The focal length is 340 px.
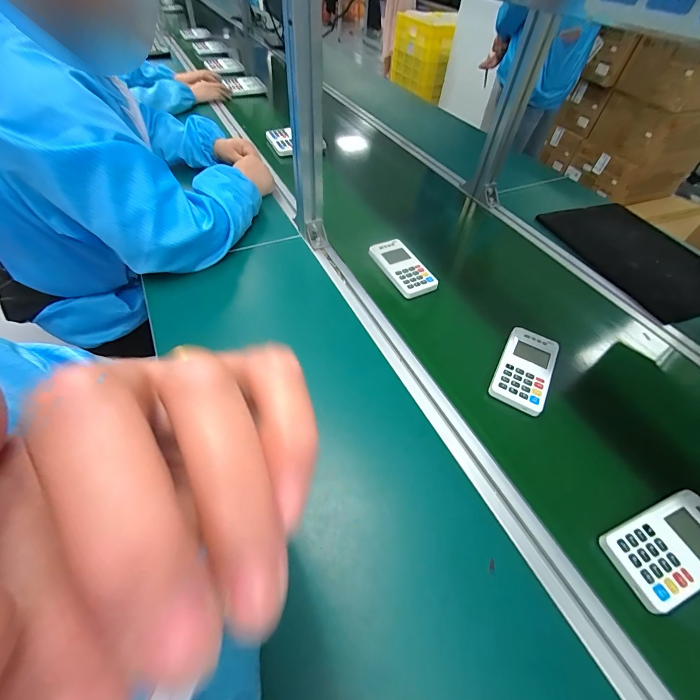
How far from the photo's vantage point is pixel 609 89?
1.642m

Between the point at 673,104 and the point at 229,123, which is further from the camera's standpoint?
the point at 673,104

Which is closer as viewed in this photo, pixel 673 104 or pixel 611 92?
pixel 673 104

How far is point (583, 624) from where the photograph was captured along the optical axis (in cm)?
31.7

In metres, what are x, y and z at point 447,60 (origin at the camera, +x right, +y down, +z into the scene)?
(0.613, -1.824, 2.118)

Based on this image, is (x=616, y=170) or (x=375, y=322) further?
(x=616, y=170)

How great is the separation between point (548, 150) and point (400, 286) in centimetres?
189.4

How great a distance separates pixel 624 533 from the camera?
361 mm

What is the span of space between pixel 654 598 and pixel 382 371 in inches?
14.28

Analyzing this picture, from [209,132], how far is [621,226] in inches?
40.72

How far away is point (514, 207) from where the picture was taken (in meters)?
0.884

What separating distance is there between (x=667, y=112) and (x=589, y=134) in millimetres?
314

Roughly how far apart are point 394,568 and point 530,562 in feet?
0.458

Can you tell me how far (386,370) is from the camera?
0.487 m

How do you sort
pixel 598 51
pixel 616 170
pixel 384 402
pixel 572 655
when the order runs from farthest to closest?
pixel 616 170, pixel 598 51, pixel 384 402, pixel 572 655

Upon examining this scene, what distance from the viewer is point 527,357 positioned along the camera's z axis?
1.676 ft

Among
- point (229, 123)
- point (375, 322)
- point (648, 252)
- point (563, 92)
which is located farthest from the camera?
point (563, 92)

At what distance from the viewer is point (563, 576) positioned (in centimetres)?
33.9

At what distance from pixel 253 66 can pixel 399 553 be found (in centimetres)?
285.1

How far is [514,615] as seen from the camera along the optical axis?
316mm

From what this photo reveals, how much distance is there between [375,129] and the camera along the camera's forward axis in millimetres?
1100

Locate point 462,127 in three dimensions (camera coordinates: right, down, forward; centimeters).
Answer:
(43.4, -85.7, 129.4)

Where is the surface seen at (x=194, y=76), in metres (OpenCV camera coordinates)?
(-0.619, -1.089, 1.339)
